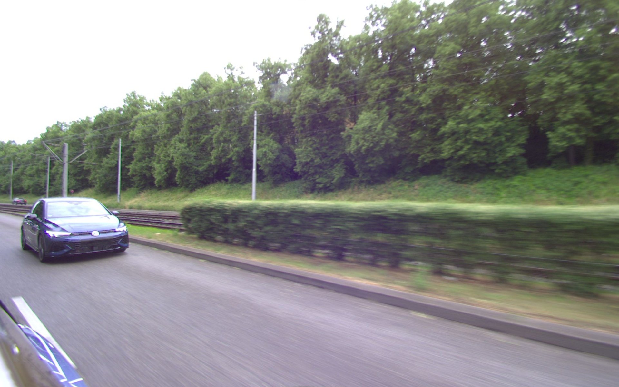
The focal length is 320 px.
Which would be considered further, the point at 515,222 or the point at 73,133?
the point at 73,133

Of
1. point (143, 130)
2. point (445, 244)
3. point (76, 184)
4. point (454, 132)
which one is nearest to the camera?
point (445, 244)

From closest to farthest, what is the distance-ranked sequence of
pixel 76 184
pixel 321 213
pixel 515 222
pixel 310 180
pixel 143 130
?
pixel 515 222 < pixel 321 213 < pixel 310 180 < pixel 143 130 < pixel 76 184

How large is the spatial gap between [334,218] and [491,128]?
2161 centimetres

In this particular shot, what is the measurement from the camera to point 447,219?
209 inches

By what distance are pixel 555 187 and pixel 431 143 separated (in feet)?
29.7

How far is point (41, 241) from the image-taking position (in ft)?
26.1

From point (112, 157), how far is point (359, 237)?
60776 millimetres

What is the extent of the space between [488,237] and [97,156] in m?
70.6

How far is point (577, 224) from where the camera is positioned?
14.1ft

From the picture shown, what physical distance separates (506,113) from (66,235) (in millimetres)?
28178

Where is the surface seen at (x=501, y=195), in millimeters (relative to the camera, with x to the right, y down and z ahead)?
(13542, 221, 22179)

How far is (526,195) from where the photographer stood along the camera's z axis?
70.6ft

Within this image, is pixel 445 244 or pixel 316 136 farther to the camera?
pixel 316 136

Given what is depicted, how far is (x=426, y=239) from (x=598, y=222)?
225cm

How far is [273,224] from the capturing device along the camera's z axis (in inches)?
321

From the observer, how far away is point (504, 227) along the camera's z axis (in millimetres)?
4794

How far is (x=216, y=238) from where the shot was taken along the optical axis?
9990 millimetres

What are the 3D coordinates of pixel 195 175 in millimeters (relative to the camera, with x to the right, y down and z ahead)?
(-15119, -2287, 44421)

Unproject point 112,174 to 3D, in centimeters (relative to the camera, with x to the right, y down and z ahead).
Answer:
(-3380, -304, 5668)

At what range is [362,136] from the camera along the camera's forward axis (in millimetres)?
27107

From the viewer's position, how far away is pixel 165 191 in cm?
4880

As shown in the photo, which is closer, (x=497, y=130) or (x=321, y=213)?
(x=321, y=213)
